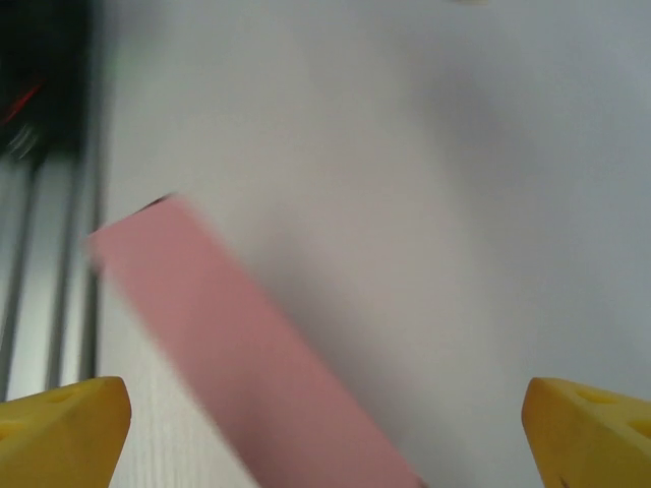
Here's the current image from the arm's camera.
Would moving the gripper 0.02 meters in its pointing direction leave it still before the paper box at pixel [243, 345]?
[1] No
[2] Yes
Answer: 2
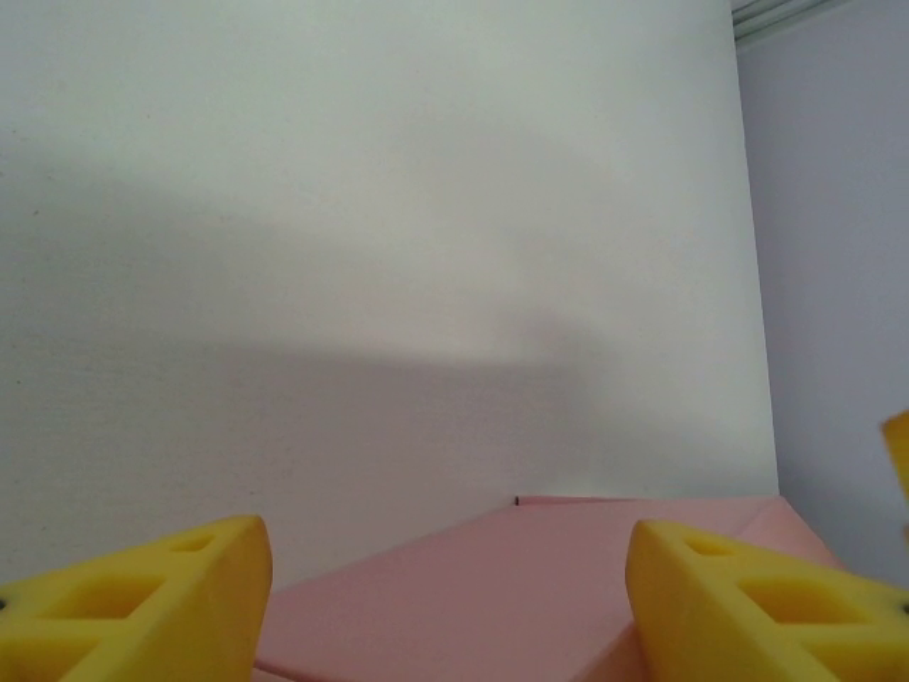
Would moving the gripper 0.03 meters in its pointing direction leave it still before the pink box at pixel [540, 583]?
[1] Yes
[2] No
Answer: 2
